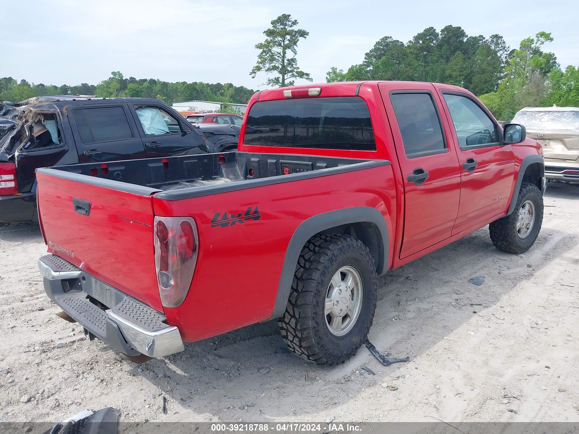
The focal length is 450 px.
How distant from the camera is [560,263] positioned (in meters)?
5.11

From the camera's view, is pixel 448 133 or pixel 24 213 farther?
pixel 24 213

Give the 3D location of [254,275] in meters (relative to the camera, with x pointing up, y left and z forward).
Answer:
(-0.33, 0.20, 2.50)

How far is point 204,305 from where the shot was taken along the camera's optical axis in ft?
7.68

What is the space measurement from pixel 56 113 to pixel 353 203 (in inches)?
196

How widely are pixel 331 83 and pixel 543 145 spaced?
727cm

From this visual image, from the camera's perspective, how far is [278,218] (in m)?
2.57

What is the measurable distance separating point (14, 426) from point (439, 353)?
9.11 ft

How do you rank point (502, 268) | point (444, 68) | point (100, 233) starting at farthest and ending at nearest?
point (444, 68) > point (502, 268) > point (100, 233)

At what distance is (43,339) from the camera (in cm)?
348

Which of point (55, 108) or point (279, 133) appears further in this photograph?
point (55, 108)

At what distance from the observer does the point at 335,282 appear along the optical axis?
3049 mm

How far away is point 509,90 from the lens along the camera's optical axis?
136 ft

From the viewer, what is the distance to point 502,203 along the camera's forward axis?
4867 mm

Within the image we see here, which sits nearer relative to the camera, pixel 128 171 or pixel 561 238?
pixel 128 171

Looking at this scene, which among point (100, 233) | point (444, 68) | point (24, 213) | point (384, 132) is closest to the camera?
point (100, 233)

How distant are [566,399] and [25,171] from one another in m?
6.29

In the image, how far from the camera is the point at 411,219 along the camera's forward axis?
3580 millimetres

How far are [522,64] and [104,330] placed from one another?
1864 inches

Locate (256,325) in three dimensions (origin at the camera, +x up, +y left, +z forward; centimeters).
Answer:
(-91, 28, 374)

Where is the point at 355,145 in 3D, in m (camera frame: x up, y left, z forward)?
(0.59, -0.54, 3.64)

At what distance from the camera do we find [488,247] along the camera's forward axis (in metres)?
5.73

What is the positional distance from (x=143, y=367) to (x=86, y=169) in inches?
65.7
